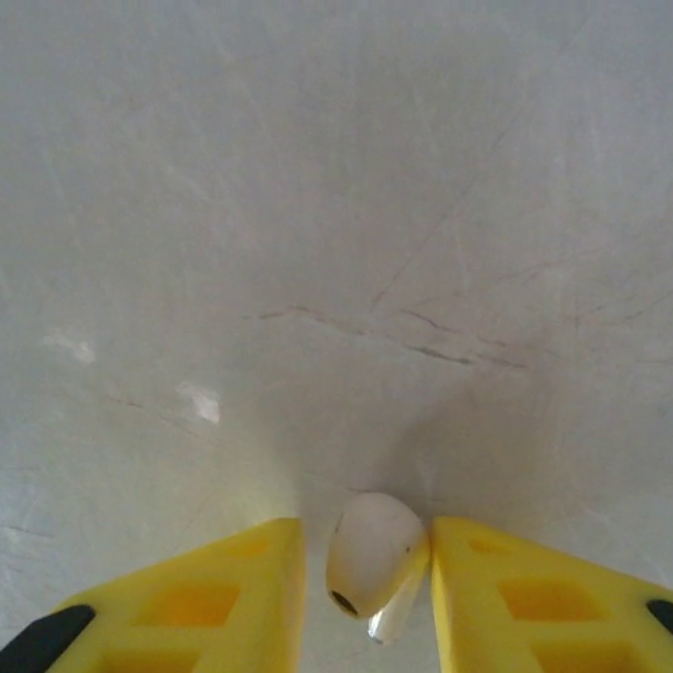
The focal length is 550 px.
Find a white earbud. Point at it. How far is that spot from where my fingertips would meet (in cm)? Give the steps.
Where the fingertips would meet: pixel (365, 546), depth ≈ 9.3 cm
White earbud: pixel (377, 564), depth ≈ 8.4 cm
Forward = object depth − fingertip depth = 8.4 − 9.3 = -0.9 cm
Right of the fingertips ≈ 0.2 cm
Down from the fingertips ≈ -0.1 cm
Distance = √(forward² + right² + down²) = √((-0.9)² + 0.2² + (-0.1)²) = 0.9 cm
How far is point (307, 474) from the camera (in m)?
0.092
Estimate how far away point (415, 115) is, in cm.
7.1
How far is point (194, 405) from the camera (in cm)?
8.8
